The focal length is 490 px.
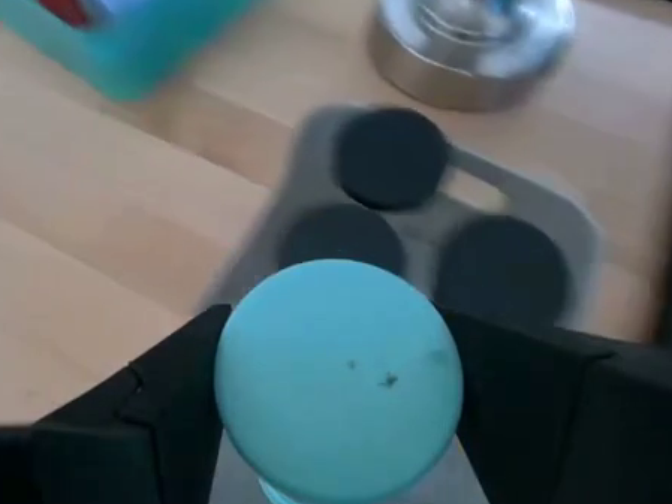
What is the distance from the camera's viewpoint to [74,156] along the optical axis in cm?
29.6

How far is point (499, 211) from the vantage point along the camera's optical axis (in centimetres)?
21.9

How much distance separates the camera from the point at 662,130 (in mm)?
341

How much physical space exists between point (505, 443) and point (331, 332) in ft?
0.11

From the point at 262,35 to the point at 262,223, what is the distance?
0.624 feet

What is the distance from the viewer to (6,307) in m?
0.25

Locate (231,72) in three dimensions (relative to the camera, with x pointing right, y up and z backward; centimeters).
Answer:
(-7.4, 12.6, -33.4)

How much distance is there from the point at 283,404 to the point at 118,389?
0.03 metres

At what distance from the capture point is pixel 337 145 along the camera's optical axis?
0.19m

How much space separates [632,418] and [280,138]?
28.4 cm

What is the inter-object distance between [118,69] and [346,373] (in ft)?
0.89

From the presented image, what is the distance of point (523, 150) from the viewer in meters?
0.33

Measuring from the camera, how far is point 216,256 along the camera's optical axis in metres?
0.28

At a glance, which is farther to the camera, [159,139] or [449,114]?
[449,114]

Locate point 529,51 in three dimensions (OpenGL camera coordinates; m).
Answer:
(0.119, 0.125, -0.312)

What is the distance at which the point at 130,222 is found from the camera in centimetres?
28.1

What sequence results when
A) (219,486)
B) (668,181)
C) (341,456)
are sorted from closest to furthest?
(341,456), (219,486), (668,181)

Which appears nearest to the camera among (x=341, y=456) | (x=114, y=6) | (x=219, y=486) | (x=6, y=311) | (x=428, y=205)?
(x=341, y=456)

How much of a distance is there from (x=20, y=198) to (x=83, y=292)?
79 mm

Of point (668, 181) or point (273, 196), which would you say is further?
point (668, 181)

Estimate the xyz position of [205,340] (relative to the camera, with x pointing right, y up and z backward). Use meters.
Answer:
(-0.023, -0.015, -0.083)

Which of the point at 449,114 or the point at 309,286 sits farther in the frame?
the point at 449,114

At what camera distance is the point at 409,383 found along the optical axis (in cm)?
8.6
